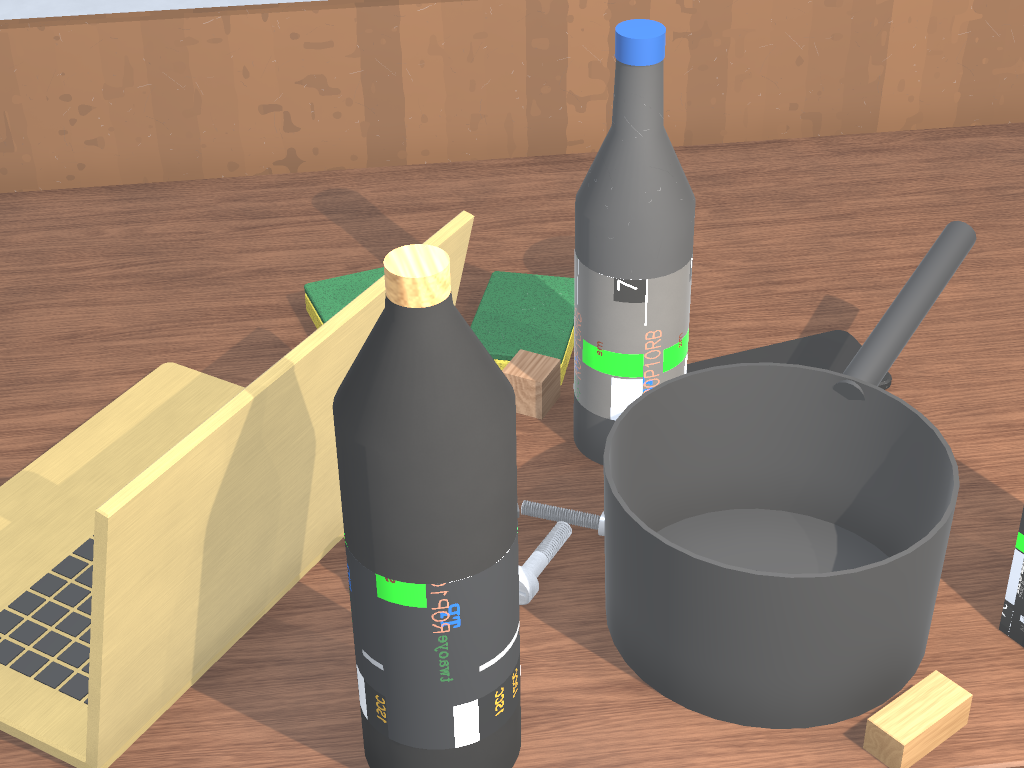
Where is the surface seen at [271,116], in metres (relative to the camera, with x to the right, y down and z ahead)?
(-0.209, -0.233, 1.474)

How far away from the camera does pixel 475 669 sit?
2.832 ft

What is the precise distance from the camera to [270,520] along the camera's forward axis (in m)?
0.969

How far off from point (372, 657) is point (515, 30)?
74.0 centimetres

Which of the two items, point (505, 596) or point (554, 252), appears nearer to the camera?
point (505, 596)

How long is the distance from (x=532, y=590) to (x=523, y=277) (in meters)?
0.347

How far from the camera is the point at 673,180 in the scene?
1.044 metres

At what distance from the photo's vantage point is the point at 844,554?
41.97 inches

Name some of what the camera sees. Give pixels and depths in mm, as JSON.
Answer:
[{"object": "pot", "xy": [786, 510], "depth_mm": 1101}, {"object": "bottle", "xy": [631, 249], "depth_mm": 1049}]

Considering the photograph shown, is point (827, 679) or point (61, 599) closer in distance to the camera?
point (827, 679)

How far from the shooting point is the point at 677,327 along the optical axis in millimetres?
1096

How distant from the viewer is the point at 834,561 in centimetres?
106.1

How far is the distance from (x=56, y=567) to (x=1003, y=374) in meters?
0.676

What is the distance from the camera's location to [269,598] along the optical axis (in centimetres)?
102.8

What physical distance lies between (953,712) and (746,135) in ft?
2.405

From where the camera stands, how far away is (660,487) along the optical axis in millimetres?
1069

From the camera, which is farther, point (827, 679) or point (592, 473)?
point (592, 473)

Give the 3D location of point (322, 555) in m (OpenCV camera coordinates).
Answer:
(-0.120, 0.109, 1.073)
